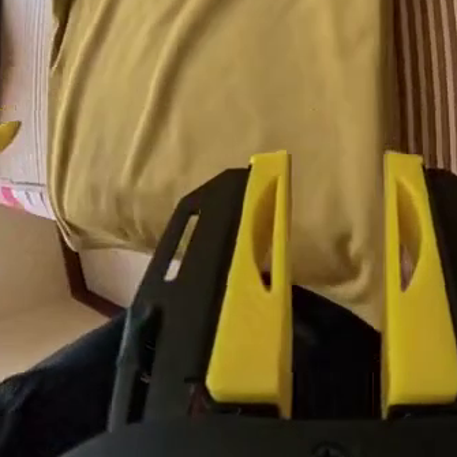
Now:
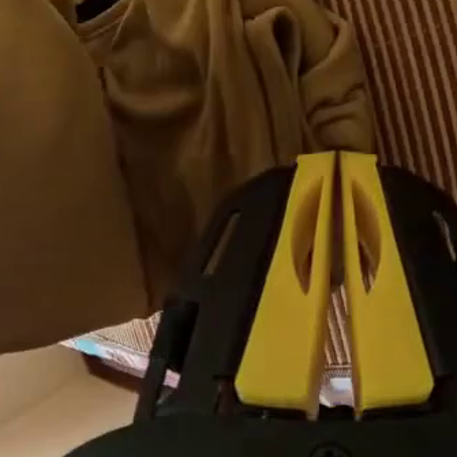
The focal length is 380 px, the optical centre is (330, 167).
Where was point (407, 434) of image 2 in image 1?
on the gripper
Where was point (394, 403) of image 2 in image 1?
on the gripper
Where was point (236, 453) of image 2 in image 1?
on the gripper
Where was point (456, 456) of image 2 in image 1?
on the gripper
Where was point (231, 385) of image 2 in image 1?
on the gripper
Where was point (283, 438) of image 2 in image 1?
on the gripper
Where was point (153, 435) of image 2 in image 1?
on the gripper
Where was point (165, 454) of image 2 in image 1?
on the gripper
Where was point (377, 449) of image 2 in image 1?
on the gripper
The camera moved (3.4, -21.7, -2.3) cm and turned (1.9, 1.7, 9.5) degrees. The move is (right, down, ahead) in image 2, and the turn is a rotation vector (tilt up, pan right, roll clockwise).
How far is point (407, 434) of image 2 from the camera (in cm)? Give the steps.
In image 1: it moves with the camera, so can't triangulate
Depth by eye ≈ 4.7 cm
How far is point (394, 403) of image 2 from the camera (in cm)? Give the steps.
In image 1: it moves with the camera, so can't triangulate
Depth by eye ≈ 5.8 cm
